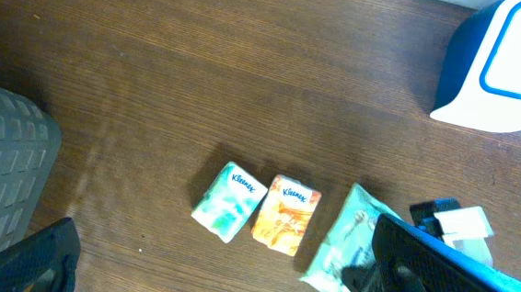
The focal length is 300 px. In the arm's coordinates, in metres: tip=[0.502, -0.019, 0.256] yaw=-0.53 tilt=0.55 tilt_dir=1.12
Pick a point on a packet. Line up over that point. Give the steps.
Packet: at (234, 195)
Going straight down, the gripper lands at: (236, 178)
Offset right in the image ≈ -0.002 m
Offset up in the image ≈ -0.019 m
Image right, in the arm's axes = (cos(yaw), sin(yaw)) = (cos(-0.53), sin(-0.53)) = (0.863, -0.506)
Image up, in the arm's axes = (-sin(yaw), cos(yaw)) = (0.506, 0.863)
Move = offset right × image right + offset up × image up = -0.002 × (0.863, -0.506) + (-0.019) × (0.506, 0.863) = (-0.011, -0.015) m
New position = tip + move = (0.502, -0.019) + (-0.011, -0.015) = (0.491, -0.034) m
Length of the move = √((-0.011)² + (-0.015)²) = 0.019 m
Lined up before moving (within 0.02 m)? 0.019 < 0.02, so yes
